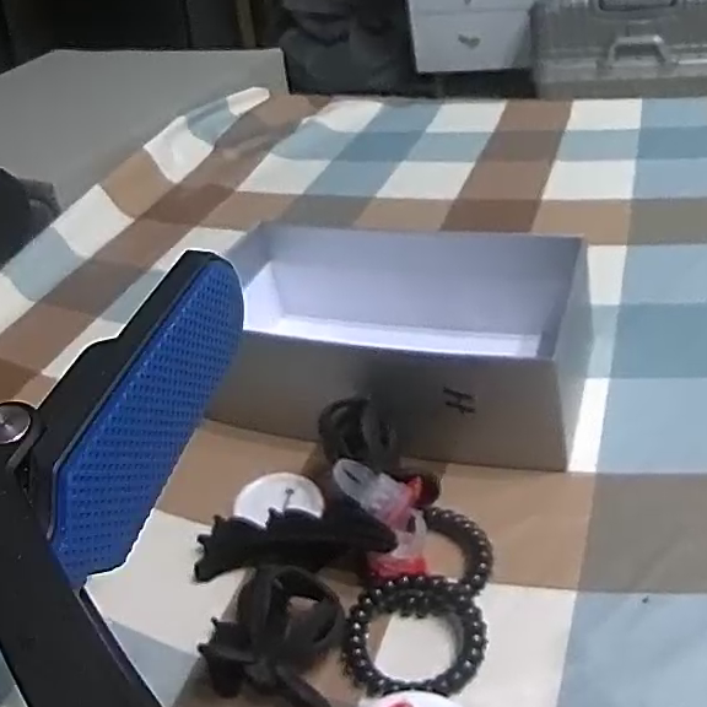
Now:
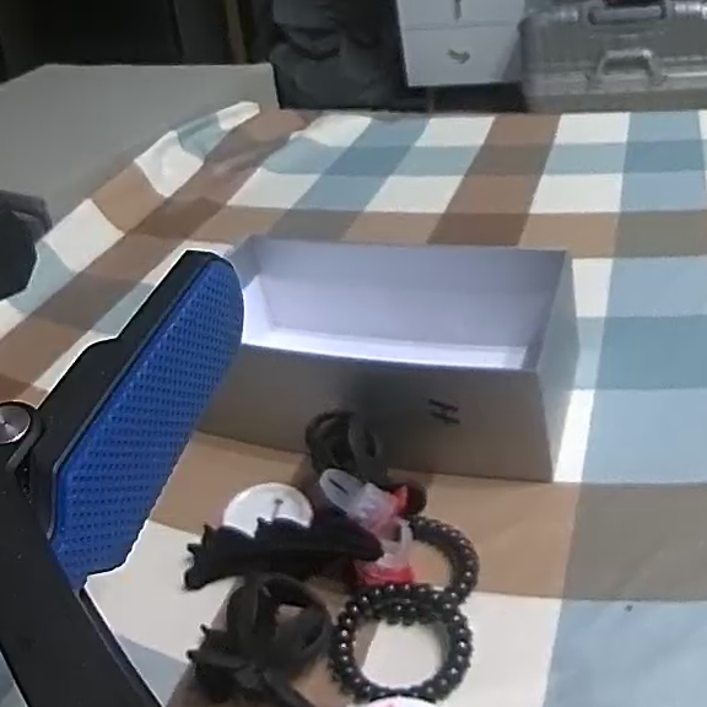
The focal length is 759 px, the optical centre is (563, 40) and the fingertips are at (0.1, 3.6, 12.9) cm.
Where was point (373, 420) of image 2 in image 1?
[387, 409]
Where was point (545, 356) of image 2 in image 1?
[561, 345]
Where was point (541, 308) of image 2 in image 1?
[557, 296]
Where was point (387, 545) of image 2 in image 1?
[401, 536]
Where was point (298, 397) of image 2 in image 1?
[310, 385]
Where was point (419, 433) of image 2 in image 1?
[433, 423]
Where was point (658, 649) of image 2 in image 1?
[674, 643]
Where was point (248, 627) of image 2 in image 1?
[260, 620]
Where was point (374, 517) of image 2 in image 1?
[388, 508]
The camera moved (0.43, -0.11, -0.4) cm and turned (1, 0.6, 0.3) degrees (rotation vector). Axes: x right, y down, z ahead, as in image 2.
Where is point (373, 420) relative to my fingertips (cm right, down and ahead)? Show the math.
Match in image 1: (387, 409)
Lens distortion: too large to triangulate
Depth ≈ 28.5 cm
Right of the camera ≈ -8.0 cm
Down from the camera ≈ 16.0 cm
From the fingertips = (right, down, depth) - fingertips = (-8.0, 16.0, 28.5) - (0.1, 3.6, 12.9) = (-8.1, 12.4, 15.6) cm
Is that point where the fingertips would close? no
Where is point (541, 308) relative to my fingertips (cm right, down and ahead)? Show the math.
Match in image 1: (557, 296)
Lens distortion: small
Without the rotation = (557, 296) rotated by (-1, -0.6, -0.3) degrees = (550, 311)
Parallax in x = 550 - 541 = 9 px, too small to triangulate
Depth ≈ 36.7 cm
Right of the camera ≈ -1.1 cm
Down from the camera ≈ 13.5 cm
From the fingertips = (right, down, depth) - fingertips = (-1.1, 13.5, 36.7) - (0.1, 3.6, 12.9) = (-1.2, 9.9, 23.8) cm
Is that point where the fingertips would close? no
